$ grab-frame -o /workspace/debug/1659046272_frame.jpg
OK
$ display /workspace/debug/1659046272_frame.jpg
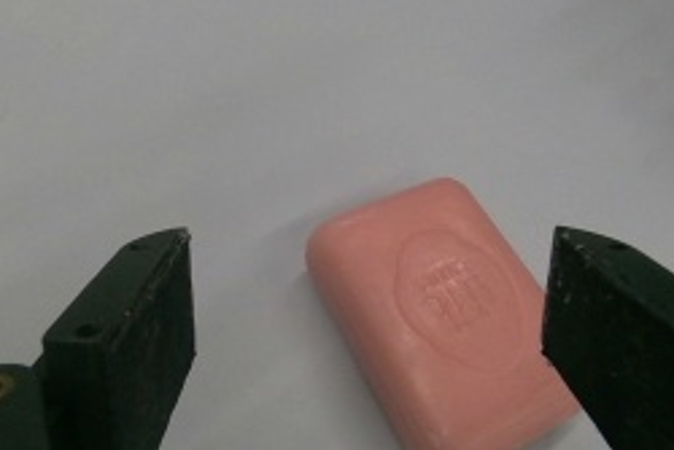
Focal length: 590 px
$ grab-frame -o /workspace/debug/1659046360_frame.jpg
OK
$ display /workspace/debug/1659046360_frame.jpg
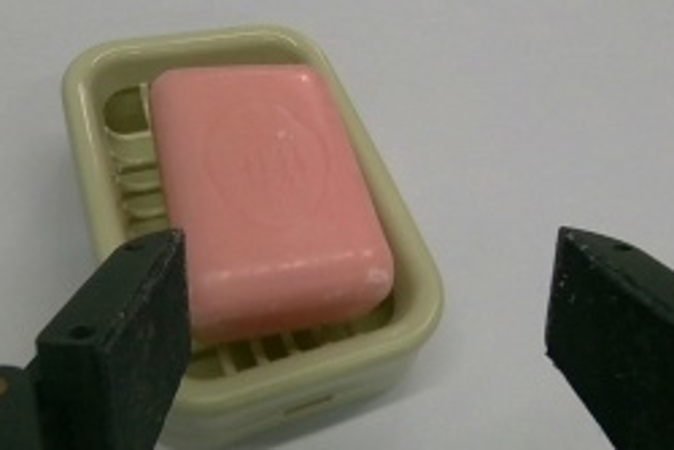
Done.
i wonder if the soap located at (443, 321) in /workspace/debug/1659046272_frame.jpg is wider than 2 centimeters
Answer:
Yes.
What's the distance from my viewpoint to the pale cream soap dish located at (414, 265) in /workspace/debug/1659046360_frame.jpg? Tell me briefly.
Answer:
Depth: 15.8 centimeters.
